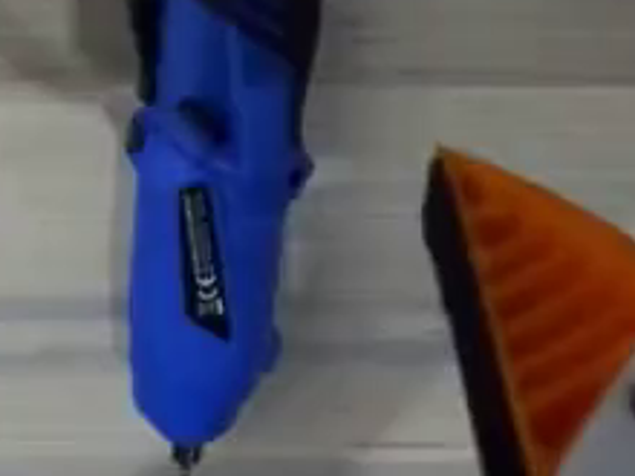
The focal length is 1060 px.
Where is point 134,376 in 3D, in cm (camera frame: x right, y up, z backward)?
(-5.9, -4.5, -34.1)

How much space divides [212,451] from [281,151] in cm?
14.0

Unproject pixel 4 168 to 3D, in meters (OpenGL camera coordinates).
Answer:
(-0.104, 0.023, -0.340)

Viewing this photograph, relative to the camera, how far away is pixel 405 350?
1.267 feet

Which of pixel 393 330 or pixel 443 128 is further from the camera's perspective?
pixel 393 330

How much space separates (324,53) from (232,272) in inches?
2.99

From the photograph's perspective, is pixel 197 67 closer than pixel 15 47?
Yes

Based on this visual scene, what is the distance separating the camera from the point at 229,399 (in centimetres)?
33.9

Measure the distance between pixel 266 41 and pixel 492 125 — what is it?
0.305 ft

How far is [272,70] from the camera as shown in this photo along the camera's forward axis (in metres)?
0.297

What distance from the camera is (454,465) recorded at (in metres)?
0.410

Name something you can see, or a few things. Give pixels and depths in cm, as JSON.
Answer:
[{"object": "screwdriver", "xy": [220, 212], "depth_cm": 31.1}]

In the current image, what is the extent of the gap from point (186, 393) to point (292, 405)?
0.066 meters

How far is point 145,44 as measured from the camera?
0.301m

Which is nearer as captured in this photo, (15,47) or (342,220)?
(15,47)

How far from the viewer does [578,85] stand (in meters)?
0.348

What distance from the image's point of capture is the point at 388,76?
34.0 cm

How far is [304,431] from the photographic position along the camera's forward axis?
0.397 meters
